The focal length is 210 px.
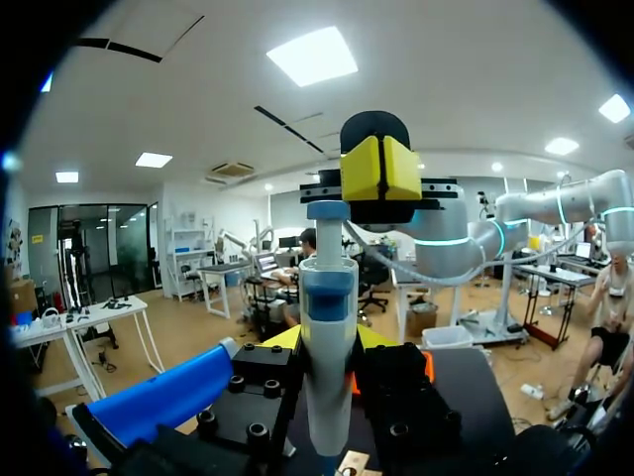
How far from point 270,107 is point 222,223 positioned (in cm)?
383.0

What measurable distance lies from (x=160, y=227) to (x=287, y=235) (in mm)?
3595

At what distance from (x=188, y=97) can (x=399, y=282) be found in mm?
2720

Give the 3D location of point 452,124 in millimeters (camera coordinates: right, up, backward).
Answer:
(1738, 1714, -2167)

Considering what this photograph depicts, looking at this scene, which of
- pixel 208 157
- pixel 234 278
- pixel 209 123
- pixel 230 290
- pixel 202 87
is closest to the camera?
pixel 202 87

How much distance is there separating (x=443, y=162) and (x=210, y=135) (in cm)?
410.9

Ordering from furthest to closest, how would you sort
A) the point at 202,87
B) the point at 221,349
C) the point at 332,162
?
the point at 332,162, the point at 202,87, the point at 221,349

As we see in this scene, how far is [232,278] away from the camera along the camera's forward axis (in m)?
4.79

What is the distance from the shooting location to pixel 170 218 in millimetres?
3681

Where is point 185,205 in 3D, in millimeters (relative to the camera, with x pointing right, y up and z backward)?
(-3313, 991, -4071)

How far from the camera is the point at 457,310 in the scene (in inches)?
65.47

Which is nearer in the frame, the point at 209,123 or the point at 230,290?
the point at 209,123

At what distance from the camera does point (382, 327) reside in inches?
94.55

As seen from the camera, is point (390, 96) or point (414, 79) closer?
point (414, 79)

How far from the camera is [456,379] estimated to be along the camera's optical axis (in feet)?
1.42

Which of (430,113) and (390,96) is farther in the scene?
(430,113)

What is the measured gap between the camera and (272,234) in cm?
362.8

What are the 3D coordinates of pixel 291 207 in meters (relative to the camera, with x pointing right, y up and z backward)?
(-1.025, 1.173, -6.018)

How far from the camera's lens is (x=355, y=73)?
1433 mm

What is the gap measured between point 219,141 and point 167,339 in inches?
111.02

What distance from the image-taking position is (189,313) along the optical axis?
2.87m

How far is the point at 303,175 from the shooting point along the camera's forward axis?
4449mm

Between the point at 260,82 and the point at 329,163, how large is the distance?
2.56 metres
